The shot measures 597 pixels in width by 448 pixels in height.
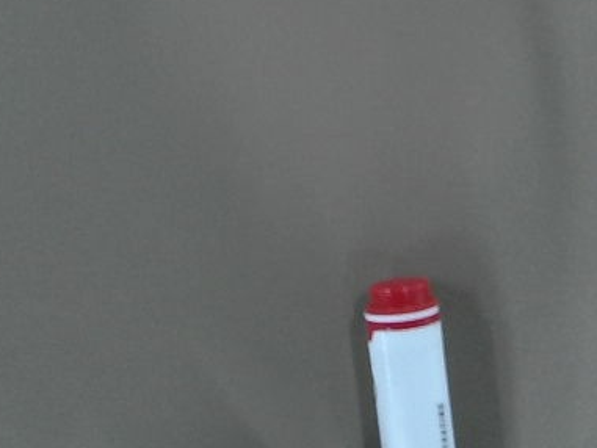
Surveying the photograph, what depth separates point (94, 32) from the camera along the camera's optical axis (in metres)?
0.16

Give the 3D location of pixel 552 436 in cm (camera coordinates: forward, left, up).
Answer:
(15.8, -5.6, -4.6)

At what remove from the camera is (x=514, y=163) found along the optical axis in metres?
0.15

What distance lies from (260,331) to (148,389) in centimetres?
2.9

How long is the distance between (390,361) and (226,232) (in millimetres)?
46

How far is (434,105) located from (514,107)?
17 mm

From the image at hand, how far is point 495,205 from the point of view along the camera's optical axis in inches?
6.12

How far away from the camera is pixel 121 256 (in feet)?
0.55

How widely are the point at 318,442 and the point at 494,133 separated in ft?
0.26

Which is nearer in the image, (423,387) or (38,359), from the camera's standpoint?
(423,387)

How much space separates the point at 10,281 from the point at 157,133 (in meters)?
0.05

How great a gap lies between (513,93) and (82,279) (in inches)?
4.11

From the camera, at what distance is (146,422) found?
17.0 cm

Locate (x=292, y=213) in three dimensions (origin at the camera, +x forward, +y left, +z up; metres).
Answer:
(0.161, 0.001, 0.002)

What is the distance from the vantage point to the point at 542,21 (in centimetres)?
15.0

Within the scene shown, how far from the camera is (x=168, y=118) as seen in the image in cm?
16.3

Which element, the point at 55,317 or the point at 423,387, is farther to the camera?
the point at 55,317

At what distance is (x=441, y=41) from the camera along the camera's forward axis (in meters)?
0.15

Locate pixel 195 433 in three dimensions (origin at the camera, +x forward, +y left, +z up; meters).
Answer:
(0.169, 0.023, -0.047)

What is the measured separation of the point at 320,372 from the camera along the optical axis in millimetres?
164
